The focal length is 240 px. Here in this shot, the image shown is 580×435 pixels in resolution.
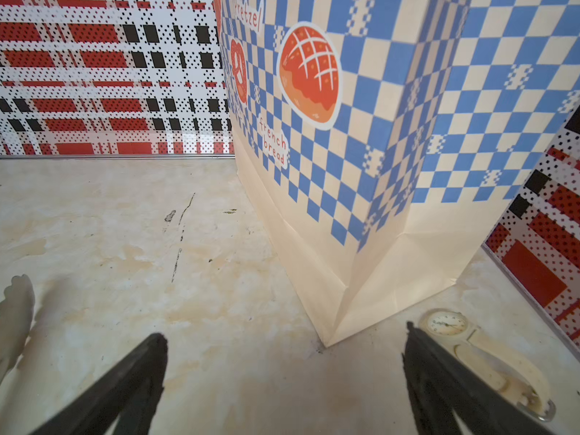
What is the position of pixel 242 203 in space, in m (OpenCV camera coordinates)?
(-0.065, -0.019, 0.335)

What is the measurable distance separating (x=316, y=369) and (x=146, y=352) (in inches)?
5.44

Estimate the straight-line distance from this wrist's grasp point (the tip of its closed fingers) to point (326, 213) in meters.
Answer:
0.08

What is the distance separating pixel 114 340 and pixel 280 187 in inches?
7.03

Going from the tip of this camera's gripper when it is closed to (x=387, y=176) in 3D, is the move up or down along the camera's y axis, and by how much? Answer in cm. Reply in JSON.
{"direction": "up", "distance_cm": 6.7}

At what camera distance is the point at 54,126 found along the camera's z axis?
0.45 meters

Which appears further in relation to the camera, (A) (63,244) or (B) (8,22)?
(B) (8,22)

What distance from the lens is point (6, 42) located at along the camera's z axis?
1.180 feet

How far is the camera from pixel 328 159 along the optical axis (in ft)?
0.43

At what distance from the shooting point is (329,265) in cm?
16.4

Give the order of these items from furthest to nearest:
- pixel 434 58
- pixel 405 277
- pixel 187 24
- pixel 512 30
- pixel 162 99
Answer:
1. pixel 162 99
2. pixel 187 24
3. pixel 405 277
4. pixel 512 30
5. pixel 434 58

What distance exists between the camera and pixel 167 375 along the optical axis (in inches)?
7.09

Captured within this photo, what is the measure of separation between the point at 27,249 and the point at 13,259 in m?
0.01

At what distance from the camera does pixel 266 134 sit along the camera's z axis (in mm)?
184

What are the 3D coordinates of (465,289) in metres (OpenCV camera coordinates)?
(0.173, 0.066, 0.244)

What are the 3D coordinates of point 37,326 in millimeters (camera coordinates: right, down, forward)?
(-213, 86, 203)

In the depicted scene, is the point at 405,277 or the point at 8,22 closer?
the point at 405,277

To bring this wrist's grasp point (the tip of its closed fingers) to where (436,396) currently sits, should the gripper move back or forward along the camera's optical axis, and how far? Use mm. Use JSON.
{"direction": "back", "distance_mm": 22}

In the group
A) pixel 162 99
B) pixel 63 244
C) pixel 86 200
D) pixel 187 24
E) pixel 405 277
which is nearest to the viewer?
pixel 405 277

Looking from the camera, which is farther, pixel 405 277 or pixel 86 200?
pixel 86 200

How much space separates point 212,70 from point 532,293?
53.8 centimetres

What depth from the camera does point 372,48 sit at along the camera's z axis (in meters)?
0.09

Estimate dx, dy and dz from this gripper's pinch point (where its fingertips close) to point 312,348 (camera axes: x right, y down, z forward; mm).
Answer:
(21, 50, 103)

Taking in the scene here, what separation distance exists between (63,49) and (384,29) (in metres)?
0.52

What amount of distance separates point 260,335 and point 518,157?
229 mm

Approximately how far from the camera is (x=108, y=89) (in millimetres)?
412

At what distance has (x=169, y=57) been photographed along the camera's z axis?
38.9cm
